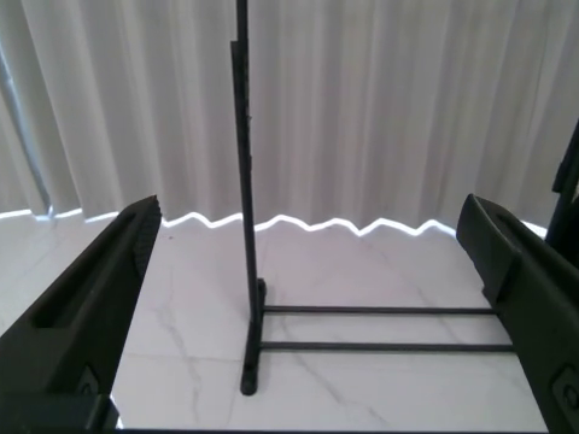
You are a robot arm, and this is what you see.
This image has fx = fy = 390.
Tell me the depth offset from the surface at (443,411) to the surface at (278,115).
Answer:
About 0.53 m further away.
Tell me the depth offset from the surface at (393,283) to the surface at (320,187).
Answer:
About 0.24 m further away.
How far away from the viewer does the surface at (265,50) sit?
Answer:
I'd estimate 1.31 m.
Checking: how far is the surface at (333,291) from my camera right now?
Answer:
The surface at (333,291) sits about 1.25 m away.
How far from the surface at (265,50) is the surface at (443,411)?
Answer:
About 1.18 m, straight-line.
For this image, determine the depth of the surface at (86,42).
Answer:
It's roughly 1.28 m from the lens.
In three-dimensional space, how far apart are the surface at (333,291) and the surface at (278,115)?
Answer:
That's roughly 0.66 m.
